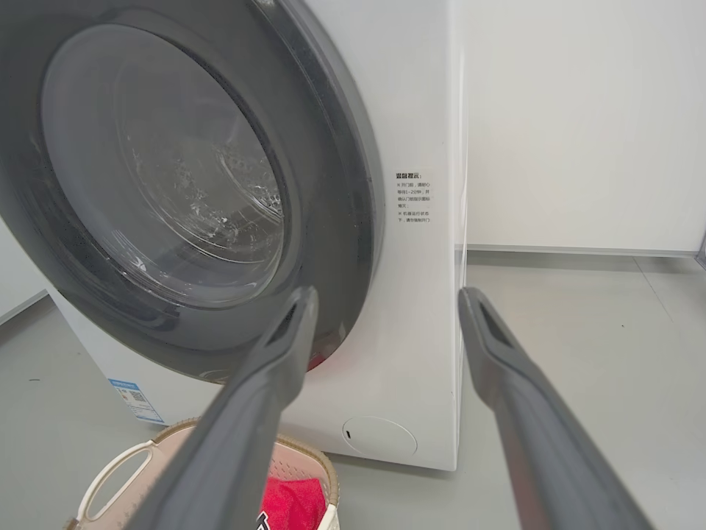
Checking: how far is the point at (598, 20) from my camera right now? 64.2 cm from the camera.
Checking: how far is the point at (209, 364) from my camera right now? 43.4 cm from the camera.
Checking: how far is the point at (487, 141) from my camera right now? 81.8 cm from the camera.
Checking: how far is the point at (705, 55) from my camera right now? 61.0 cm from the camera.
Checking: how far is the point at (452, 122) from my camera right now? 27.5 cm from the camera.
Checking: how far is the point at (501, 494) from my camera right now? 47.6 cm from the camera.
